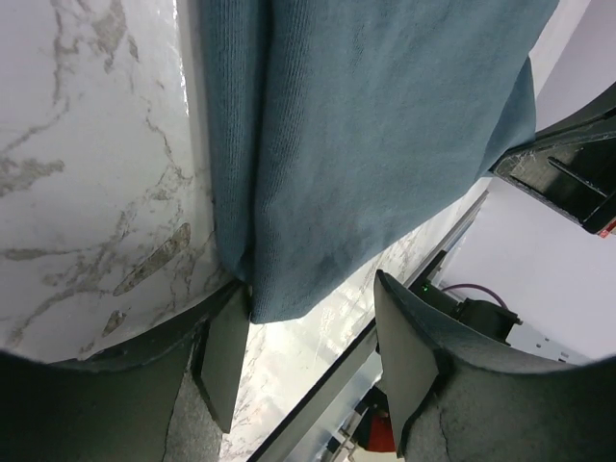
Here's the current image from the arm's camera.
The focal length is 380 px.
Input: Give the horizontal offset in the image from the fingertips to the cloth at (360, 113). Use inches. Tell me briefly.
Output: Around 0.7 inches to the right.
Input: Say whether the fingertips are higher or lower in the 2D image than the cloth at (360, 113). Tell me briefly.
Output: In the 2D image, the fingertips appear lower than the cloth at (360, 113).
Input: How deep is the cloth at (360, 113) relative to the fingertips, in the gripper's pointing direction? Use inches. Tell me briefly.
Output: 1.3 inches along the approach axis.
